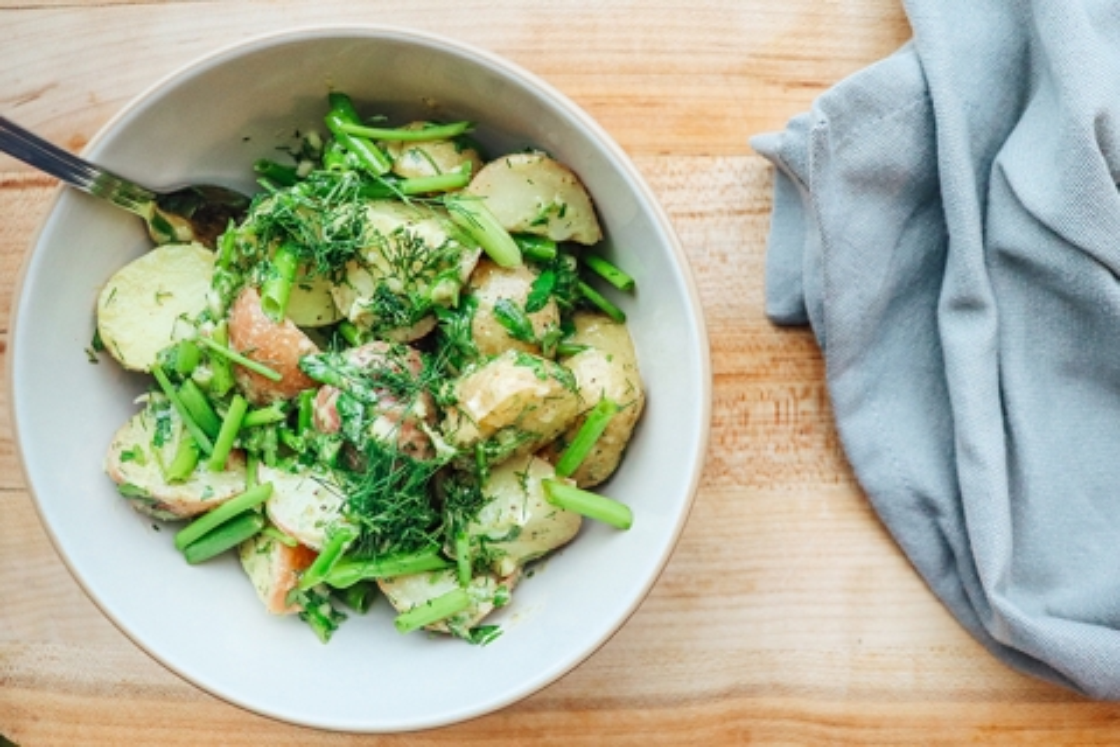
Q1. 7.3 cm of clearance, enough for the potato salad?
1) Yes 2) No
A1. 2

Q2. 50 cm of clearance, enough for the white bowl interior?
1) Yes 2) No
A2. 1

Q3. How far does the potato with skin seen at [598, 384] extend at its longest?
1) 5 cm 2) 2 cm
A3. 1

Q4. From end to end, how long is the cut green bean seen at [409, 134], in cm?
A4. 4 cm.

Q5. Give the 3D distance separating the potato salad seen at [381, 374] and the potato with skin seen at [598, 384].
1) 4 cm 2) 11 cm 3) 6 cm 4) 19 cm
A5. 3

